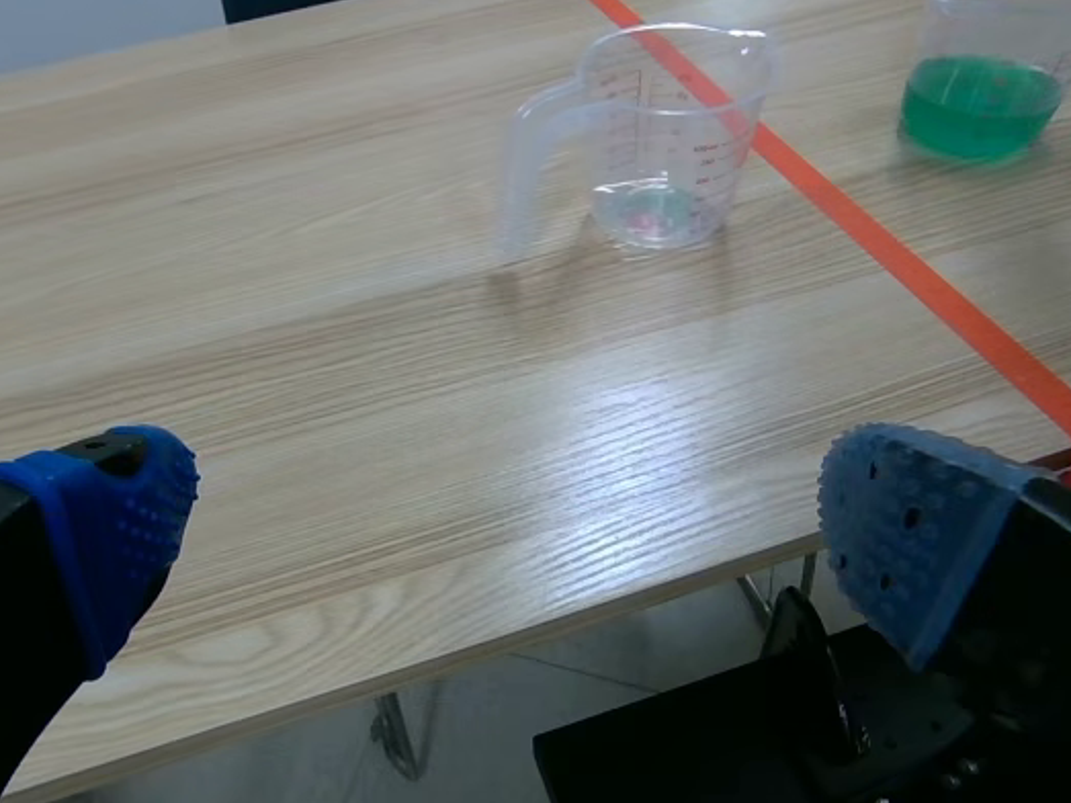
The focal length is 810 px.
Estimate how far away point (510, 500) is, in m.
0.329
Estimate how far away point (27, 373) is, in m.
0.404
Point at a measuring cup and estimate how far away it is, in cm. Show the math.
Position in the image: (709, 87)
Opposite edges: (627, 28), (646, 247)
Size in pixels = sqrt((646 - 627)^2 + (247 - 28)^2) = 220 px
Actual size: about 11.1 cm
Depth = focal length * actual size / size in pixels = 810 * 11.1 / 220 = 40.9 cm
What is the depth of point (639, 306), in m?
0.397
